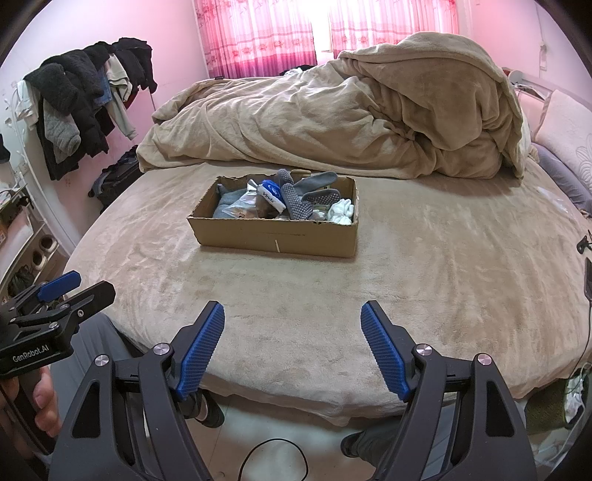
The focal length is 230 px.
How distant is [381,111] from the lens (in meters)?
0.45

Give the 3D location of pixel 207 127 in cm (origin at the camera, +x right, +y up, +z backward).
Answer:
(-24.4, 32.9, -56.1)

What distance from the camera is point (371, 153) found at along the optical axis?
1.549ft

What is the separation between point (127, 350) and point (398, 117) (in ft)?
2.45

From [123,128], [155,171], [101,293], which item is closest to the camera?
[101,293]

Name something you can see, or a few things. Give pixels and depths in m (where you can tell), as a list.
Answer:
- shallow cardboard box [274,237]: 0.321 m
- blue-and-white tube [270,195]: 0.332 m
- cable [278,440]

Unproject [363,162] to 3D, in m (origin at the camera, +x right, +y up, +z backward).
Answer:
(0.166, 0.185, -0.491)

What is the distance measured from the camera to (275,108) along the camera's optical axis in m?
0.50

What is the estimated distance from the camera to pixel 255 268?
333mm

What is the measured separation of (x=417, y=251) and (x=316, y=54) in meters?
2.70

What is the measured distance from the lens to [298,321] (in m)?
0.27

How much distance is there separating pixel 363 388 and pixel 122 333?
1.302 feet

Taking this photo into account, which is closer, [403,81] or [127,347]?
[127,347]

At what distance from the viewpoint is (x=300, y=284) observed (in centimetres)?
30.8

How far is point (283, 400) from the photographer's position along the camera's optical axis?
0.25 m

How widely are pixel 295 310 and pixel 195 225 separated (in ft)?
0.66

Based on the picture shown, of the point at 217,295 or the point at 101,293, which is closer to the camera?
the point at 101,293

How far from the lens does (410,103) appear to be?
390 millimetres
